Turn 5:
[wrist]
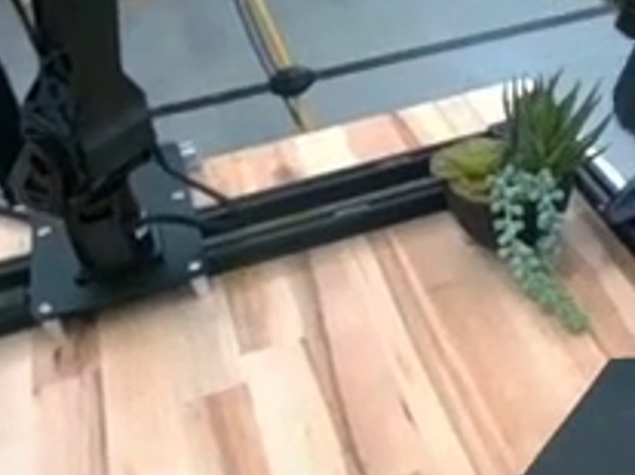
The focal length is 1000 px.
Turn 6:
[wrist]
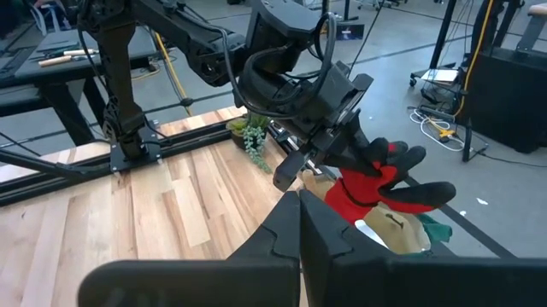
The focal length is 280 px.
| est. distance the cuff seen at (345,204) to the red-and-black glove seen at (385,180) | 7.4 centimeters |
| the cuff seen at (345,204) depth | 39.8 centimeters |
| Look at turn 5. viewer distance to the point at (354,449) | 63.2 centimeters |
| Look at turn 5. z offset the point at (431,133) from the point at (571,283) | 21.2 centimeters |
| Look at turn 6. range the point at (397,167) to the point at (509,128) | 225.5 centimeters |
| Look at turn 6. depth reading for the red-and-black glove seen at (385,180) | 34.6 centimeters |
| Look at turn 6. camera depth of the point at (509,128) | 195.5 centimeters |
